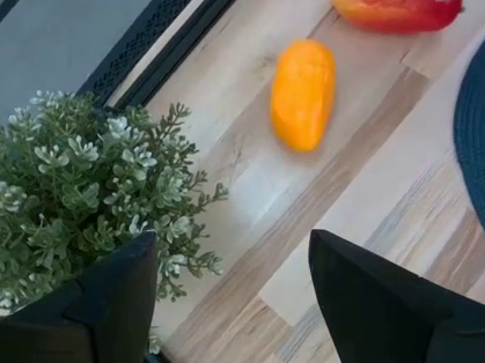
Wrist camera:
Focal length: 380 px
1. If someone who confuses left with right were asked to point at the object on the left here, which would they point at, the bushy potted plant at [82, 179] or the orange pepper at [303, 86]?
the orange pepper
2. Trimming a strip off just one side edge, which side, right or left, would you crop to cut out the orange pepper at [303, 86] but keep the bushy potted plant at [82, 179]?
right
